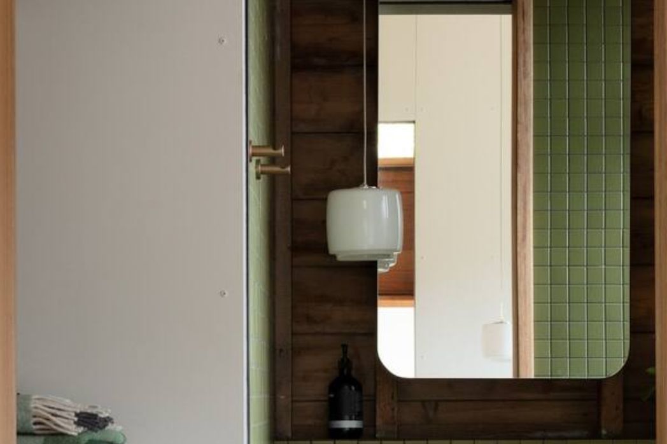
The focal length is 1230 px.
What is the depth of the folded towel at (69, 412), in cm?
186.3
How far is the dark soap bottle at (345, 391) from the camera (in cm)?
275.4
